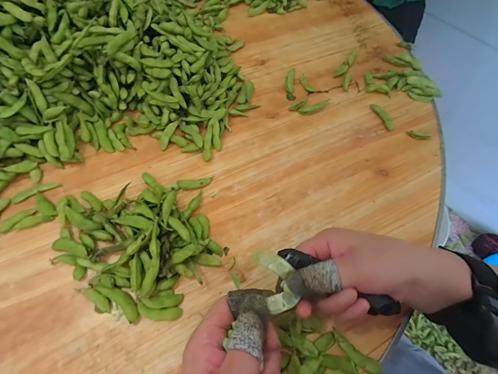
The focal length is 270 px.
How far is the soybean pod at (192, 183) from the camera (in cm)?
34.4
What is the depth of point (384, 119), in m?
0.411
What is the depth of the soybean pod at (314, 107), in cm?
42.5
